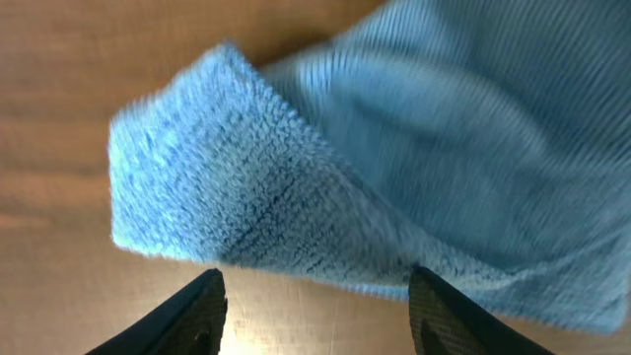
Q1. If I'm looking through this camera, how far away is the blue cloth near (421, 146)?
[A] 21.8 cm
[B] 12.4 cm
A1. B

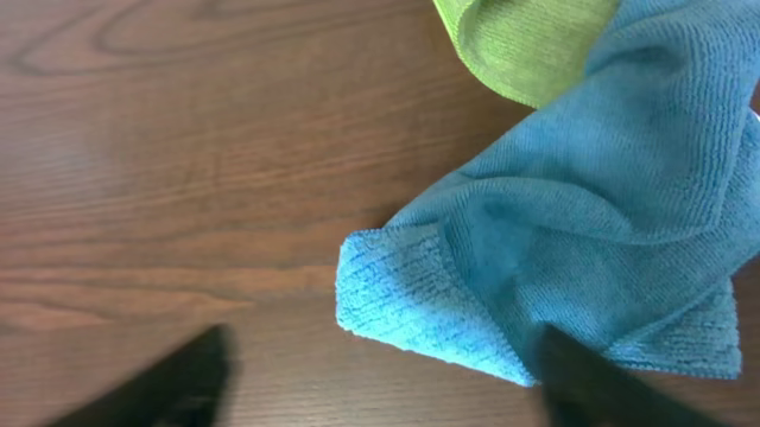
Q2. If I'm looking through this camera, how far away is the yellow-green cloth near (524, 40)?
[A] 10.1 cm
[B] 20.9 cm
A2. B

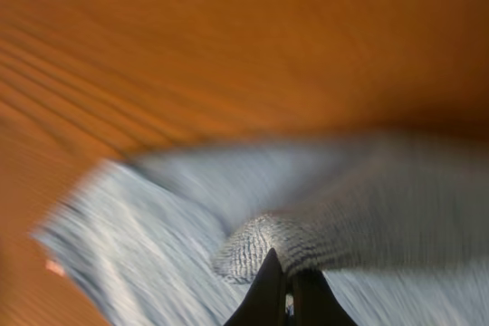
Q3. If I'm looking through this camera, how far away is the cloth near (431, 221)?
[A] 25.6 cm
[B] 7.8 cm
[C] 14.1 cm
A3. C

